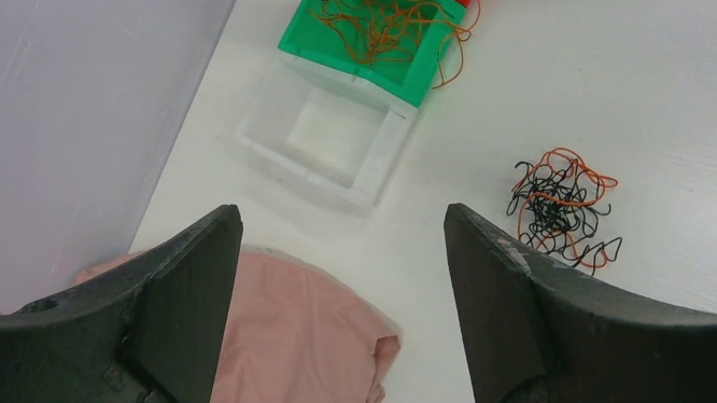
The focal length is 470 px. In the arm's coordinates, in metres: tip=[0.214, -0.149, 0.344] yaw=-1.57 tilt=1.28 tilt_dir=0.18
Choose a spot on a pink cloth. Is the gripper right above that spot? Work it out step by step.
Pink cloth: pixel (310, 350)
Going straight down, the gripper lands at: (537, 279)
Gap right in the picture ~ -0.232 m
Gap up in the picture ~ -0.062 m
Picture right, in the arm's axes = (cos(yaw), sin(yaw)) = (cos(-1.57), sin(-1.57)) = (0.001, -1.000)
Picture up, in the arm's axes = (-sin(yaw), cos(yaw)) = (1.000, 0.001)
Move = gap right * picture right + gap up * picture up = -0.232 * (0.001, -1.000) + (-0.062) * (1.000, 0.001) = (-0.062, 0.232) m
Target = tip + move = (0.214, -0.149) + (-0.062, 0.232) = (0.152, 0.083) m
Distance to move = sqrt((-0.062)**2 + 0.232**2) = 0.240 m
Lined up (within 0.02 m)? 0.240 >= 0.02, so no
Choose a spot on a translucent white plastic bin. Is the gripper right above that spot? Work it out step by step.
Translucent white plastic bin: pixel (325, 125)
Going straight down, the gripper lands at: (537, 279)
Gap right in the picture ~ -0.223 m
Gap up in the picture ~ 0.199 m
Picture right, in the arm's axes = (cos(yaw), sin(yaw)) = (cos(-1.57), sin(-1.57)) = (0.001, -1.000)
Picture up, in the arm's axes = (-sin(yaw), cos(yaw)) = (1.000, 0.001)
Move = gap right * picture right + gap up * picture up = -0.223 * (0.001, -1.000) + 0.199 * (1.000, 0.001) = (0.199, 0.223) m
Target = tip + move = (0.214, -0.149) + (0.199, 0.223) = (0.413, 0.074) m
Distance to move = sqrt(0.199**2 + 0.223**2) = 0.299 m
Lined up (within 0.02 m)? 0.299 >= 0.02, so no
